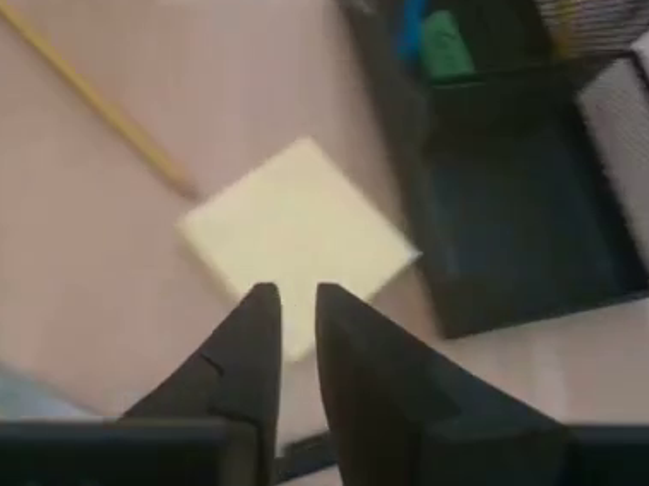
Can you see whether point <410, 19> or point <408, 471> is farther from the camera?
Point <410, 19>, I'd say.

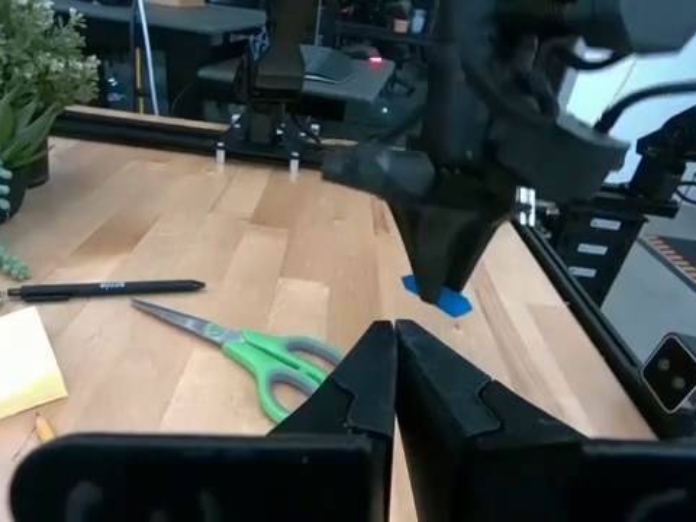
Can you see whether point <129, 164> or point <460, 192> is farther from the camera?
Point <129, 164>, I'd say.

